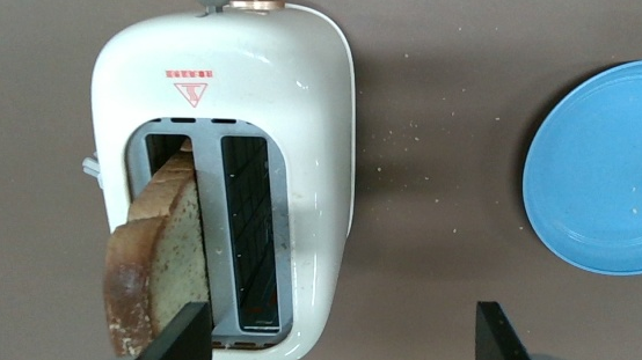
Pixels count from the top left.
gripper-frame offset to the white toaster:
53 mm to the left, 88 mm up, 70 mm forward.
sideways and up-down end effector shift to the blue plate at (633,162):
242 mm to the right, 23 mm up.
remaining stroke from the fingertips to the blue plate:
237 mm.
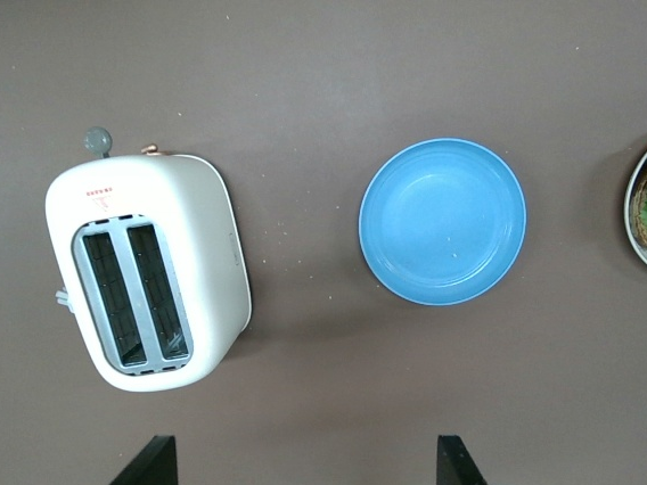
gripper-frame offset to the toaster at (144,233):
176 mm to the left, 82 mm up, 268 mm forward.
sideways and up-down end effector shift to the blue plate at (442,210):
139 mm to the right, 112 mm up.
remaining stroke from the fingertips to the blue plate:
385 mm.
